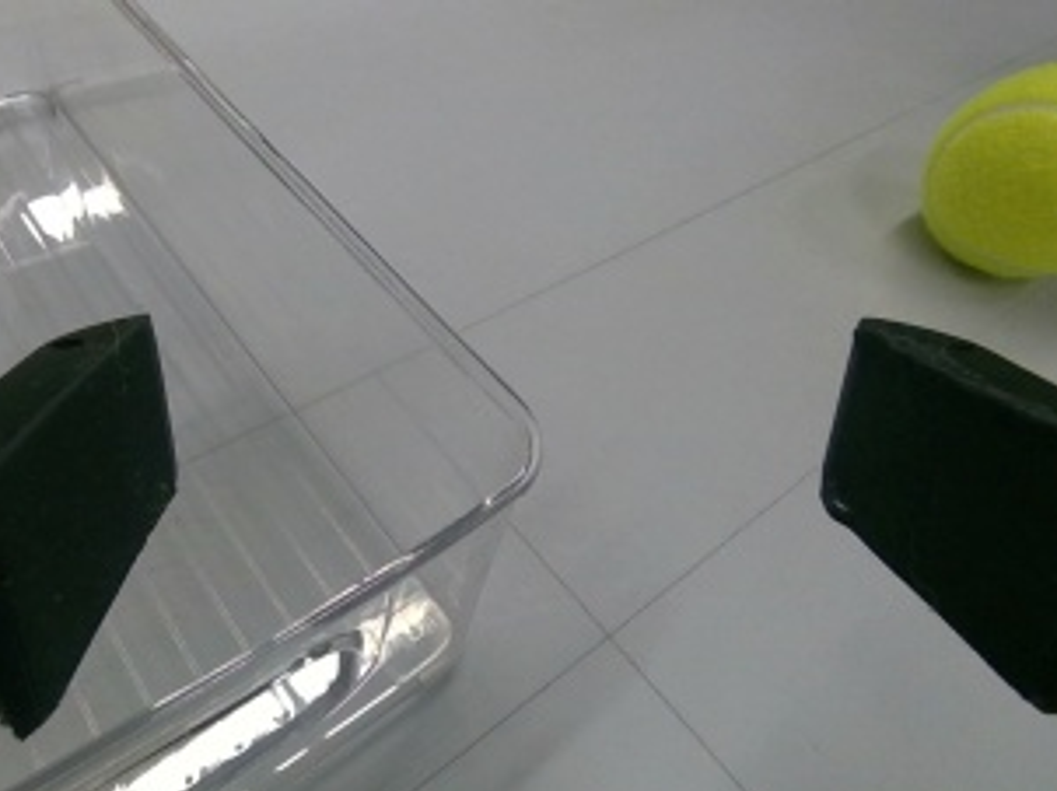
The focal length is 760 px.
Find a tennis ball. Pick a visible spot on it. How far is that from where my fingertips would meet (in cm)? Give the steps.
Where the fingertips would meet: pixel (485, 387), depth ≈ 10.8 cm
Tennis ball: pixel (1055, 152), depth ≈ 22.2 cm
Ahead = object depth − fingertip depth = 22.2 − 10.8 = 11.4 cm
Right of the fingertips ≈ 17.3 cm
Down from the fingertips ≈ -7.5 cm
Distance = √(ahead² + right² + down²) = √(11.4² + 17.3² + (-7.5)²) = 22.0 cm
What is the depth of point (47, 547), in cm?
6.9
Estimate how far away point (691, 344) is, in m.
0.228
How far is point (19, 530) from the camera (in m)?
0.065
